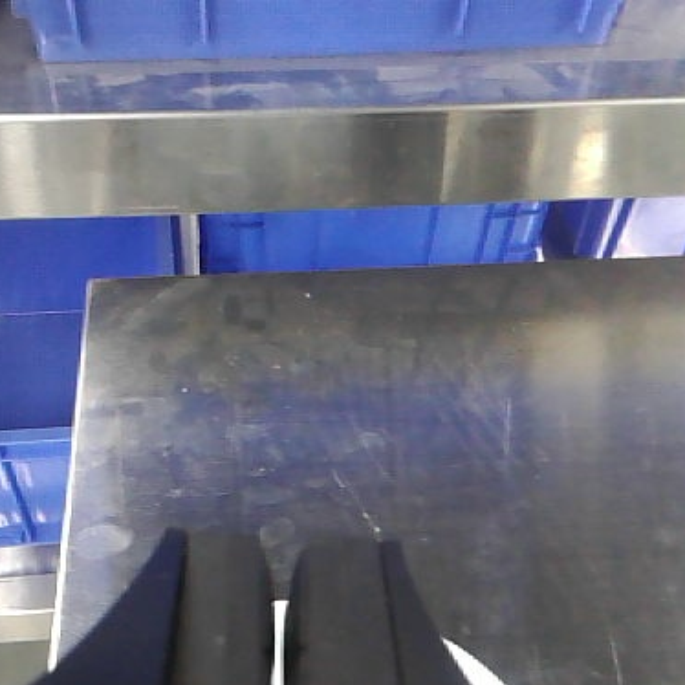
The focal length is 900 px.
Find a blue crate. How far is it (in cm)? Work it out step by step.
Position in the image: (74, 28)
Opposite edges: (33, 31), (608, 31)
Span in the image = 608 - 33 = 575 px
True span ≈ 30.2 cm
Depth = focal length · true span / span in the image = 900 · 30.2 / 575 = 47.3 cm
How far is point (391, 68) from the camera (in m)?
0.465
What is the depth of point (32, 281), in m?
1.035
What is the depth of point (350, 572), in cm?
10.6
